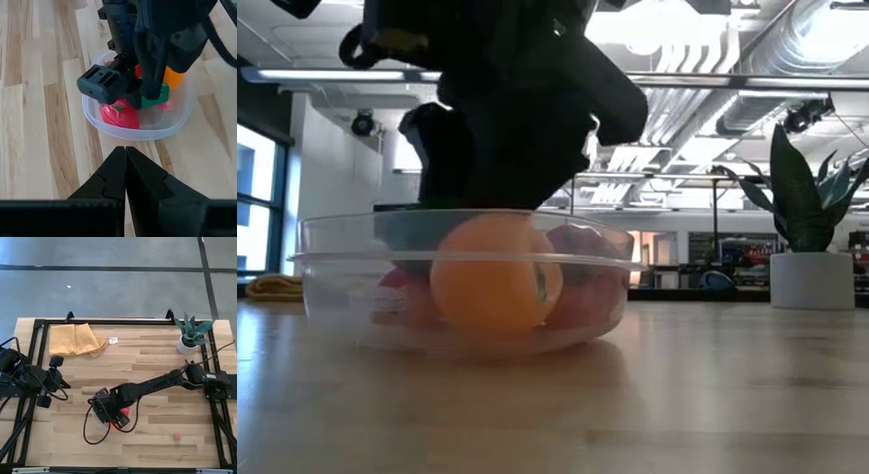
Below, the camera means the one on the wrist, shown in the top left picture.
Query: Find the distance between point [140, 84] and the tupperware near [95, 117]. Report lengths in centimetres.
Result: 13.1 centimetres.
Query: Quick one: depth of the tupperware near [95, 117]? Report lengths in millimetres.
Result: 377 millimetres.
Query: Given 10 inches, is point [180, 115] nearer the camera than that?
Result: Nope.
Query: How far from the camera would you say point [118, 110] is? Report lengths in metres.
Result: 0.334 metres.
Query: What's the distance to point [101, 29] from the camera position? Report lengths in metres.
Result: 0.460 metres.
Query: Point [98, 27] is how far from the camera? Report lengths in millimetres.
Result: 461 millimetres.
